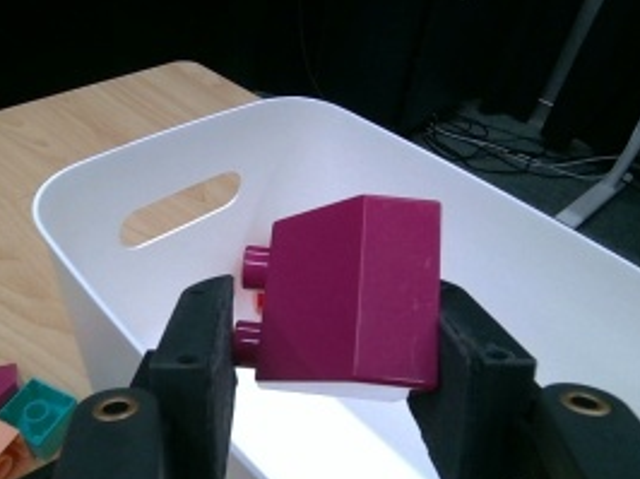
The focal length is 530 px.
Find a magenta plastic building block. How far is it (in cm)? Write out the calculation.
Pixel: (345, 273)
Opposite edges: (334, 382), (343, 199)
Size in pixels = √((343 - 334)² + (382 - 199)²) = 183 px
Actual size ≈ 3.2 cm
Depth = focal length × actual size / size in pixels = 530 × 3.2 / 183 = 9.3 cm
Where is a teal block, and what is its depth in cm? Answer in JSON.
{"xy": [37, 410], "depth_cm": 28.9}
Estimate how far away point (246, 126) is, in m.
0.291
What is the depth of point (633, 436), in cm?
6.1
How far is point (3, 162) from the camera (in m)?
0.478
